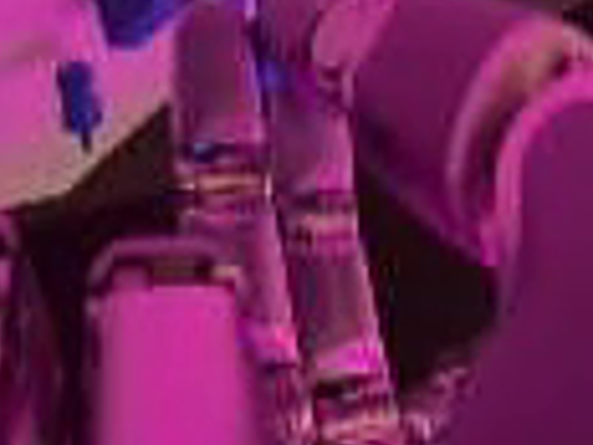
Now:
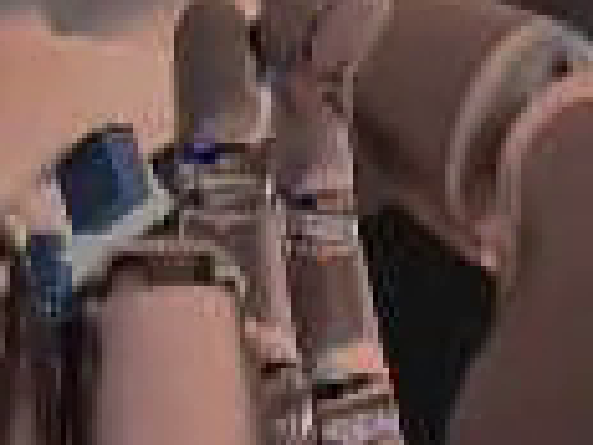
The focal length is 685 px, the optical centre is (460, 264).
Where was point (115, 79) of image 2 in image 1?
out of view
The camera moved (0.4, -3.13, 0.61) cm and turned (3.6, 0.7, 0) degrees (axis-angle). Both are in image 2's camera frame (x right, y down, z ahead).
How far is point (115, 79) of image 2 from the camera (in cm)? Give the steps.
In image 1: out of view, so can't triangulate
Depth by eye ≈ 15.2 cm
